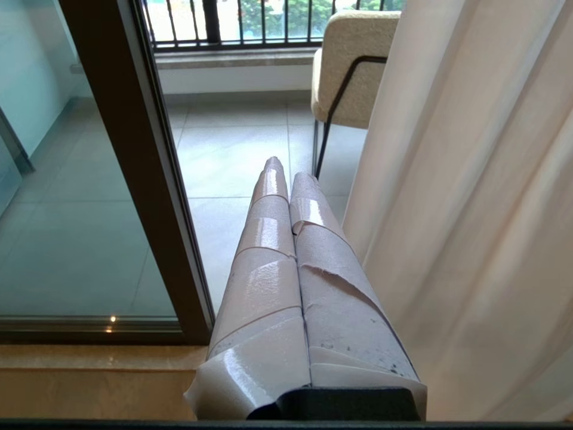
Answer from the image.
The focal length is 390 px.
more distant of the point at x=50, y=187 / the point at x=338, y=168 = The point at x=338, y=168.
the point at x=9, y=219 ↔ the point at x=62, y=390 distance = 60 cm.
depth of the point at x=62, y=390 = 110 cm.
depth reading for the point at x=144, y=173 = 71 cm.
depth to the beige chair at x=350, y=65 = 133 cm.
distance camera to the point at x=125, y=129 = 64 cm.
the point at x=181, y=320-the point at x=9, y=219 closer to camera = The point at x=9, y=219.
